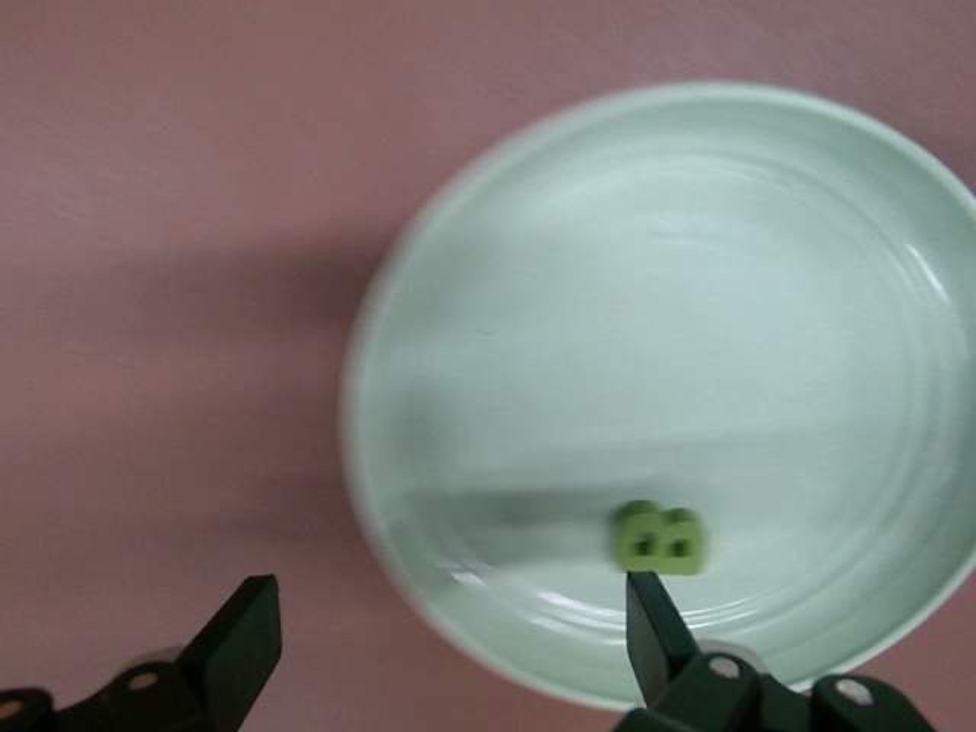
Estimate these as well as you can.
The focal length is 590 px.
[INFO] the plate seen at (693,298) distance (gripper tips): 4.3 inches
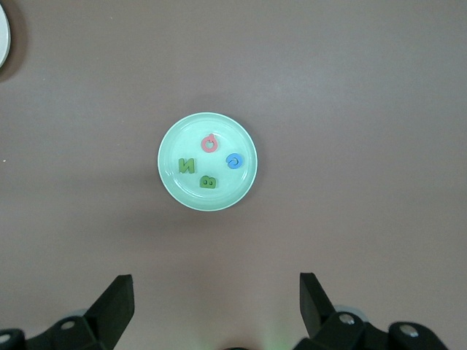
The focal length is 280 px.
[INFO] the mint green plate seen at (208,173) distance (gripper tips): 16.9 inches
